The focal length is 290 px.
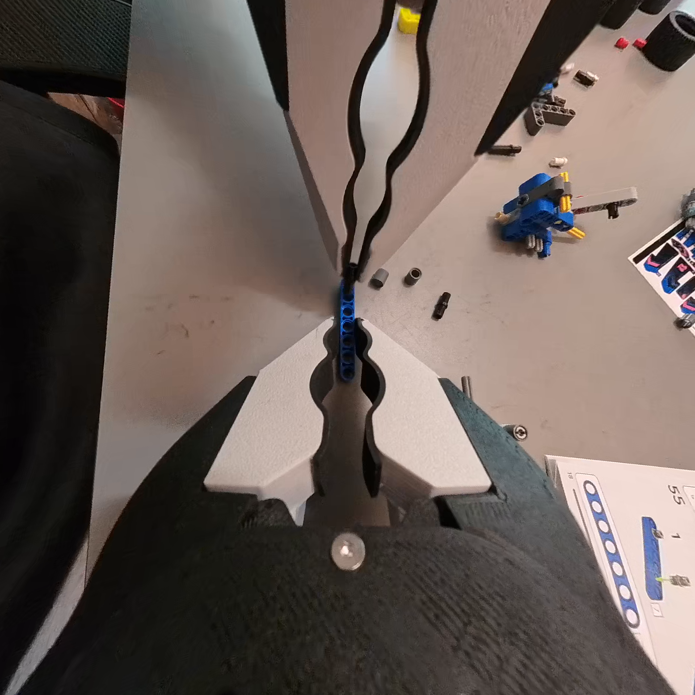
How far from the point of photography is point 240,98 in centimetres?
18.6

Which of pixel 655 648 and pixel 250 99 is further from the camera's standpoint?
pixel 250 99

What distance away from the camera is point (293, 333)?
150mm

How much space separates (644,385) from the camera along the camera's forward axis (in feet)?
0.585

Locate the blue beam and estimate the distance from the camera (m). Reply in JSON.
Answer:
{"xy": [346, 331], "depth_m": 0.148}

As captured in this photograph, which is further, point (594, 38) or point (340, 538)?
point (594, 38)

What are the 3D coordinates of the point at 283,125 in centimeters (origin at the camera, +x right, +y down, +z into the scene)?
(-4.1, -14.1, 18.6)

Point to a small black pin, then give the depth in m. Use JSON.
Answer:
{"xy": [351, 272], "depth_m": 0.135}

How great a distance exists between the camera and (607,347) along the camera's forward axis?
0.596 feet

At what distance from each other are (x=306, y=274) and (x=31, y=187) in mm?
138

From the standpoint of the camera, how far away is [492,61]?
0.242ft

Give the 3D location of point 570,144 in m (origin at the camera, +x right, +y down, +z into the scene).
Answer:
(0.175, -0.159, 0.229)

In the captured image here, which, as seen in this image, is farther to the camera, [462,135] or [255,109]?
[255,109]

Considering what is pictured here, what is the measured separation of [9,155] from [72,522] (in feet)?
0.573

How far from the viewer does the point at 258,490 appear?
63 millimetres

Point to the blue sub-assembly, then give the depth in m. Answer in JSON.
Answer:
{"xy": [535, 214], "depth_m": 0.163}

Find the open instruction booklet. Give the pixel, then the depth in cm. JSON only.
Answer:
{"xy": [639, 545], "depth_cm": 13.7}

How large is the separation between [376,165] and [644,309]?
0.203 metres

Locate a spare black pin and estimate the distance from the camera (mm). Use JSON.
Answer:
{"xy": [441, 305], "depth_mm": 165}

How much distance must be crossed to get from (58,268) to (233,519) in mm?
157

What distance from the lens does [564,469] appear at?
0.149 meters

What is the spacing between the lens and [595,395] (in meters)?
0.171
